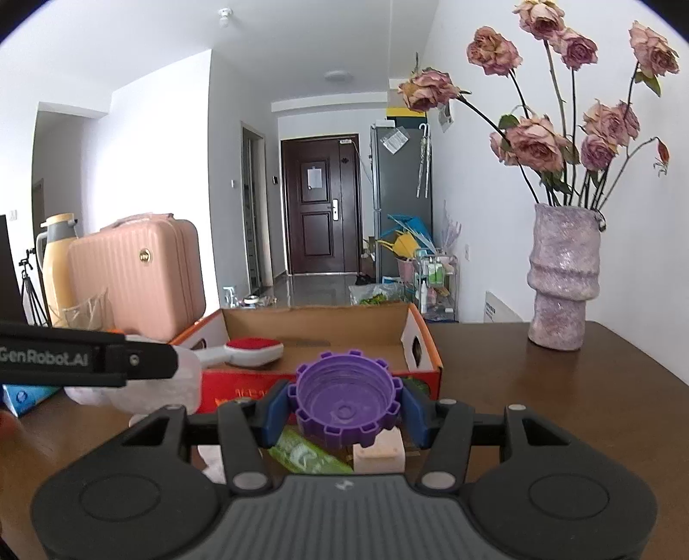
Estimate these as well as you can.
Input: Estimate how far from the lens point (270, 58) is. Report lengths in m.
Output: Somewhere near 2.491m.
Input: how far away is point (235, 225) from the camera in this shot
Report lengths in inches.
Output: I'd estimate 124.4in.
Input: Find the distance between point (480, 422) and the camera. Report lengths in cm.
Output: Somewhere near 8.9cm.
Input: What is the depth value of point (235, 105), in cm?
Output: About 278.5cm from the camera.
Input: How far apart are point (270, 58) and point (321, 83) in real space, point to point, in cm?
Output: 100.0cm or so.
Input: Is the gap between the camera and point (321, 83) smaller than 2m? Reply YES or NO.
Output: NO.
